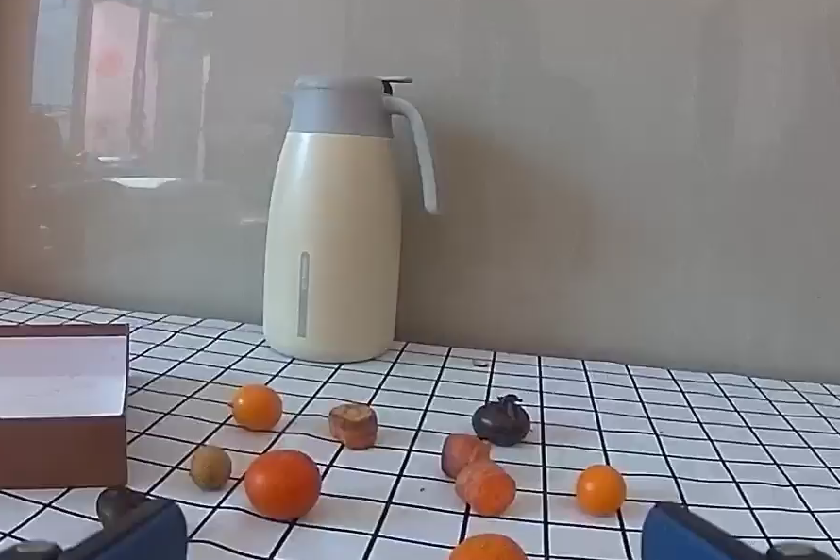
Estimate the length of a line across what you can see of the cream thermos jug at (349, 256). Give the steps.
Physical span: about 27.4 cm
Opposite edges: (344, 361), (360, 76)
Apparent span = sqrt((360 - 344)^2 + (361 - 76)^2) = 285 px
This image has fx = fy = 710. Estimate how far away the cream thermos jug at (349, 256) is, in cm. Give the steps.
Distance from the camera = focal length * physical span / apparent span = 710 * 27.4 / 285 = 68.3 cm
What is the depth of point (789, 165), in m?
0.696
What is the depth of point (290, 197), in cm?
65.8
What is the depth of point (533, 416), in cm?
58.2
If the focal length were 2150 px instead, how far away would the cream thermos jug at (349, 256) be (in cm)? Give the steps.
Distance from the camera = focal length * physical span / apparent span = 2150 * 27.4 / 285 = 206.7 cm
